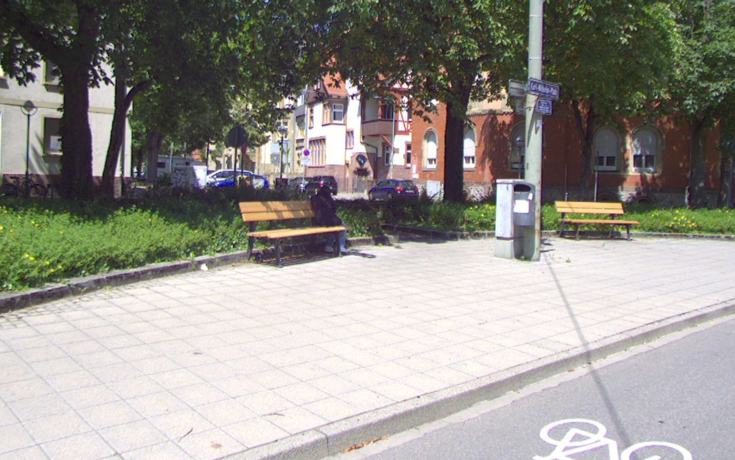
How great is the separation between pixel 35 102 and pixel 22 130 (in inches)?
51.0

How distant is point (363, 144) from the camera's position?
2285 inches

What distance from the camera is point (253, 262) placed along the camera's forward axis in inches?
345

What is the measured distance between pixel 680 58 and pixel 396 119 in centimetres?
3777

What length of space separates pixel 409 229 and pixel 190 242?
7.58 m

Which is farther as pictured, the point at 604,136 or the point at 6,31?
the point at 604,136

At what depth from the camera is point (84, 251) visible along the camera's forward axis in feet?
21.7

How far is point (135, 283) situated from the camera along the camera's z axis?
22.1 ft

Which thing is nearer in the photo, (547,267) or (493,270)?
(493,270)

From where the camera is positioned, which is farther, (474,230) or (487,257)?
(474,230)

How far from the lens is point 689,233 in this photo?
17.4 meters

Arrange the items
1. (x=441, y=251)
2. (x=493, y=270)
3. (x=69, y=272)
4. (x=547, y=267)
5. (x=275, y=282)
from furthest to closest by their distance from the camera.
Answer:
(x=441, y=251) → (x=547, y=267) → (x=493, y=270) → (x=275, y=282) → (x=69, y=272)

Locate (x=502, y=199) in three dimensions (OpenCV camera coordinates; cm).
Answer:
(230, -53, 1143)

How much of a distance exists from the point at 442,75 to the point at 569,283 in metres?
9.06

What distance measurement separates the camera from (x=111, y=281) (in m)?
6.58

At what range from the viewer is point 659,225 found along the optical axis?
57.0ft

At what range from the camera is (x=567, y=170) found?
37.3 meters

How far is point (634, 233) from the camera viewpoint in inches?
663

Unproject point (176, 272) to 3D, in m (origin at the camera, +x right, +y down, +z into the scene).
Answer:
(-2.33, 0.50, 7.55)

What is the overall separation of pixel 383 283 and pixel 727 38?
638 inches

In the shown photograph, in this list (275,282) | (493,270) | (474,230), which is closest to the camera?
(275,282)

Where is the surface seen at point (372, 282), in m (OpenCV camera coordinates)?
(0.04, 0.61, 7.85)

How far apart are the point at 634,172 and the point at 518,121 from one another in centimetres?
686
